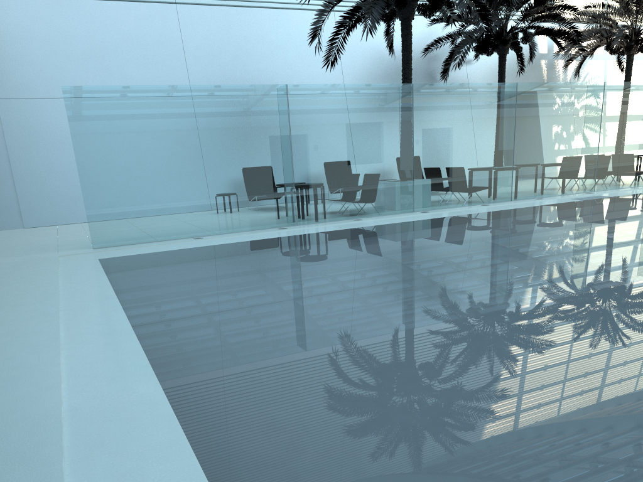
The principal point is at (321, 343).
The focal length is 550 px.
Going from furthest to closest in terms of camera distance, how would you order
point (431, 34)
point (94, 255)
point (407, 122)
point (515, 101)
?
point (431, 34)
point (515, 101)
point (407, 122)
point (94, 255)

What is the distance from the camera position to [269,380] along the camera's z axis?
3.54 metres

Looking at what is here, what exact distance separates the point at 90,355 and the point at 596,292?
14.6ft

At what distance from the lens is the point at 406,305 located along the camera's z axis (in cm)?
506

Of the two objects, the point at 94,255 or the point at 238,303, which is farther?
the point at 94,255

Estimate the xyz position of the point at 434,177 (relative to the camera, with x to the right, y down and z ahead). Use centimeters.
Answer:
(253, -372, 1228)

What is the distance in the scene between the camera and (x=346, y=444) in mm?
2696

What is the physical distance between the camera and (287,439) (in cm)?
278

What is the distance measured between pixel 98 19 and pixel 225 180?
27.3 feet

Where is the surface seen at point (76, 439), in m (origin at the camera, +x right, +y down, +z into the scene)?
(-1.28, 0.50, 2.86)

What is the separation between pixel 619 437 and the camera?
2.60 meters

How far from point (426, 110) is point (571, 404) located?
1033 centimetres

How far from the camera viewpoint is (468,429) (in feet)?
9.05

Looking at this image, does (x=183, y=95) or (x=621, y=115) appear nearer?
(x=183, y=95)

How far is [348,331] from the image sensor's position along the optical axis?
14.5 feet

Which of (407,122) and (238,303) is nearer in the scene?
(238,303)

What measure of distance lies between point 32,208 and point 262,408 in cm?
1399

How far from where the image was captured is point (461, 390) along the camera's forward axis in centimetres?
321

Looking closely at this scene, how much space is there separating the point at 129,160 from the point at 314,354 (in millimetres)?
7319

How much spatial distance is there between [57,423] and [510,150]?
41.4ft

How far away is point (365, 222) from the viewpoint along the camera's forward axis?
11250 mm

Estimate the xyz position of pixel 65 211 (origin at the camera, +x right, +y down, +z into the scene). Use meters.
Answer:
(-6.88, -3.54, 14.73)

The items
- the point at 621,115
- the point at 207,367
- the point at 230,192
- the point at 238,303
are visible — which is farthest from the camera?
the point at 621,115
